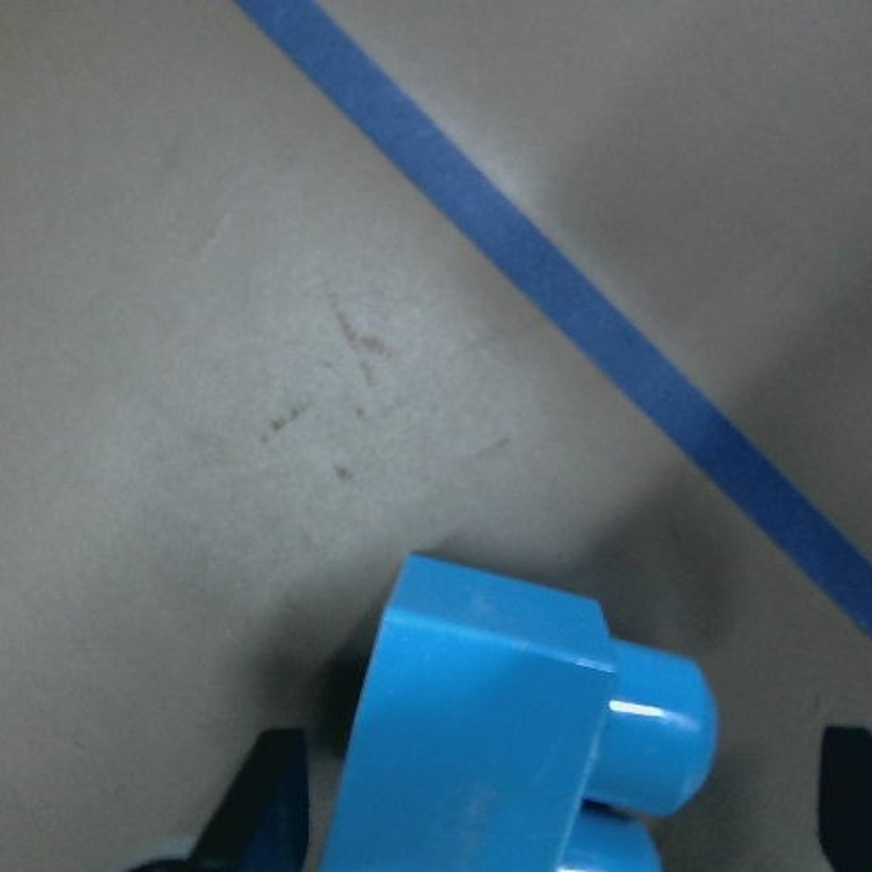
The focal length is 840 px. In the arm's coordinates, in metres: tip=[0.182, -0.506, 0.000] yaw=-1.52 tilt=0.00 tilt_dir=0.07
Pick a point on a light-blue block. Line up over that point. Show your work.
Light-blue block: pixel (505, 713)
Spot straight below the gripper: (569, 741)
Gap right in the picture: about -0.011 m
Gap up in the picture: about 0.019 m
Picture right, in the arm's axes = (cos(yaw), sin(yaw)) = (cos(-1.52), sin(-1.52)) = (0.051, -0.999)
Picture up, in the arm's axes = (-sin(yaw), cos(yaw)) = (0.999, 0.051)
Move = gap right * picture right + gap up * picture up = -0.011 * (0.051, -0.999) + 0.019 * (0.999, 0.051) = (0.018, 0.012) m
Target = tip + move = (0.182, -0.506) + (0.018, 0.012) = (0.200, -0.494) m
Distance to move = sqrt(0.018^2 + 0.012^2) = 0.022 m
Lined up before moving (within 0.02 m)? 0.022 >= 0.02, so no
